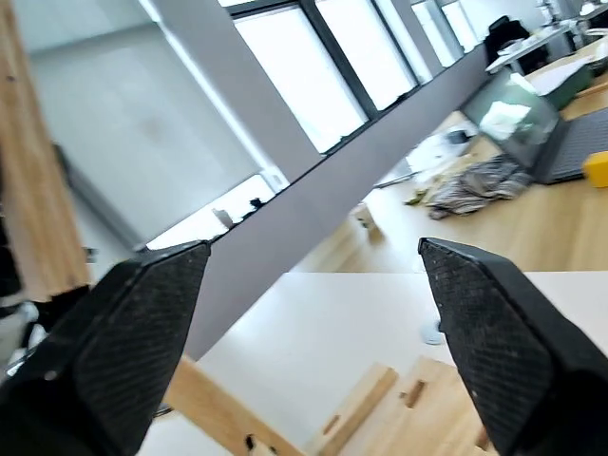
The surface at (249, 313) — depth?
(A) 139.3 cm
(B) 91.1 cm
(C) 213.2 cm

B

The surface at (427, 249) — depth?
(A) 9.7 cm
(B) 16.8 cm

A

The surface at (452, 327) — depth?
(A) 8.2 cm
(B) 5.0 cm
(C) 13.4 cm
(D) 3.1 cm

A

